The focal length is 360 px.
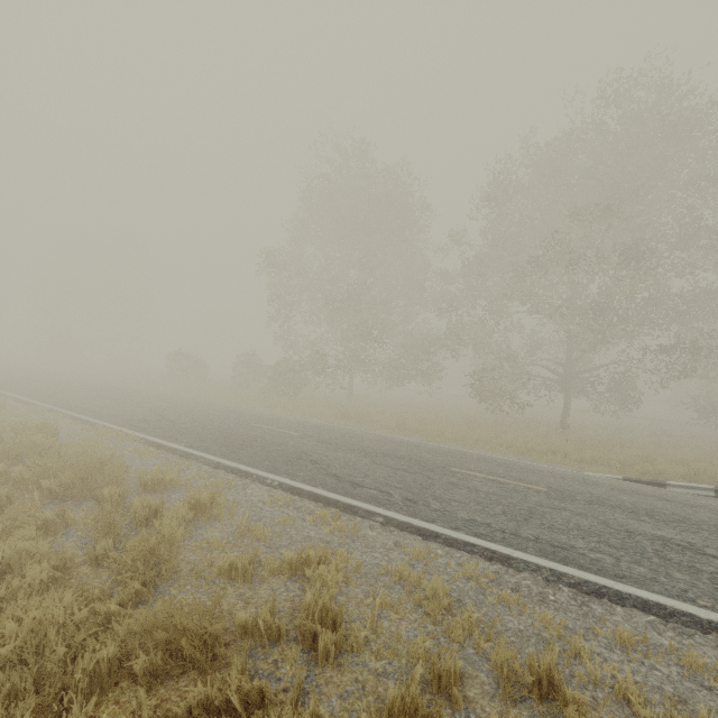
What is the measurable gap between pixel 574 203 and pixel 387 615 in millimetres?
17143

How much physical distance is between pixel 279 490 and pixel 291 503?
740 mm

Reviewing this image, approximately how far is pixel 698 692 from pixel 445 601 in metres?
2.27

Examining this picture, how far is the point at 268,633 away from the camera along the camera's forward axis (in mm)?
3371

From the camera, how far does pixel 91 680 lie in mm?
2793

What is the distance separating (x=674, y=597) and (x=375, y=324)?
20.3 metres

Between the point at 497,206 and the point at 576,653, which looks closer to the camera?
the point at 576,653

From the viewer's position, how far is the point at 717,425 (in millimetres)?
24562

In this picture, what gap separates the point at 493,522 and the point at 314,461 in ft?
14.5

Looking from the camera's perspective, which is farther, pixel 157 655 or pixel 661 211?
pixel 661 211

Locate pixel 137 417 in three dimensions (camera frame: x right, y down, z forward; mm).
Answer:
(-7739, 2057, 12539)

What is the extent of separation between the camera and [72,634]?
10.3 feet

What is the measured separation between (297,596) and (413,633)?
1.32 meters

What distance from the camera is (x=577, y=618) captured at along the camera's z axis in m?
4.15

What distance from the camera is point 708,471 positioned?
11703 millimetres

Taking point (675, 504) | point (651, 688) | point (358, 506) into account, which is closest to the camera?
point (651, 688)

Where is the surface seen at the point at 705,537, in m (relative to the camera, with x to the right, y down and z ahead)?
(6.06, 3.13, 6.29)

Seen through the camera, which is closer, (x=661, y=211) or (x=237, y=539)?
(x=237, y=539)

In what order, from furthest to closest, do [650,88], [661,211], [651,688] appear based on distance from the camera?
[661,211] > [650,88] > [651,688]

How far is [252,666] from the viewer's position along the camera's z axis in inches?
123

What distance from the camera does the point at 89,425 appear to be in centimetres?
1090

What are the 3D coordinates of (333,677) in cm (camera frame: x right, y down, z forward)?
(-22, 271, 306)
